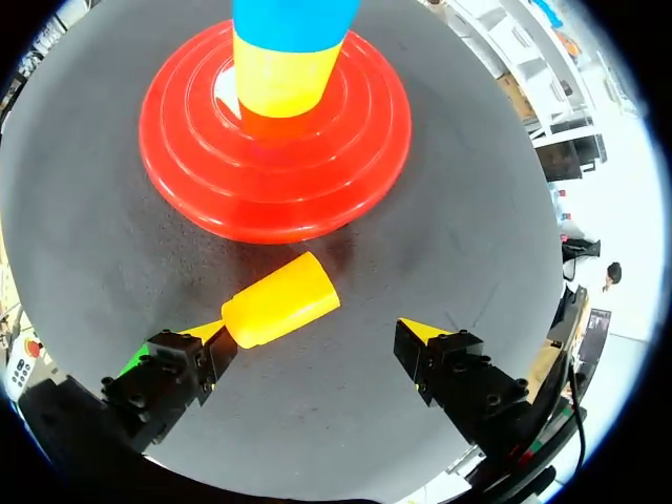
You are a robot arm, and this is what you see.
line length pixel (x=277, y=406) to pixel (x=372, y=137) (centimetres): 18.4
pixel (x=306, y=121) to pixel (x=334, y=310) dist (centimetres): 10.8
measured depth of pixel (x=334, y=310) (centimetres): 13.1
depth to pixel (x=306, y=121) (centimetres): 10.0
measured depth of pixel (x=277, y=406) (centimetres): 12.5
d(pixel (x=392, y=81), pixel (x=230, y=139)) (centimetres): 10.8
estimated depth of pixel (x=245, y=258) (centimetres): 11.8
